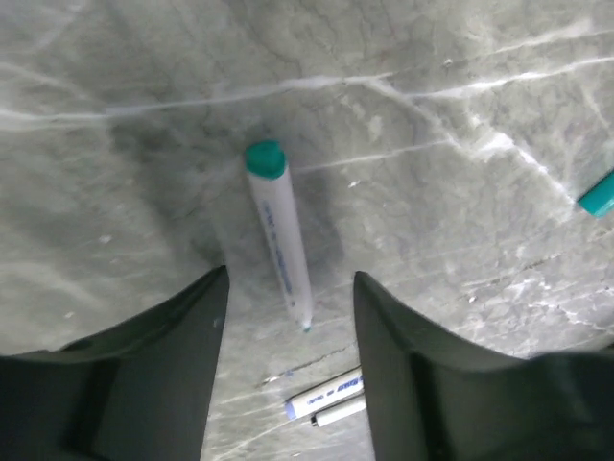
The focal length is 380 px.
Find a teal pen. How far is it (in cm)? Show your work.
Position in the image: (279, 235)
Endpoints: (266, 239), (300, 231)
Size in the image = √((300 - 266)² + (239 - 231)²) = 35 px
Physical size ≈ 1.4 cm
Distance from the camera = focal length · physical size / size in the image = 380 · 1.4 / 35 = 15.2 cm
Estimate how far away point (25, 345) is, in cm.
15.1
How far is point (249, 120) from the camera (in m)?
0.112
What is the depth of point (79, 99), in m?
0.094
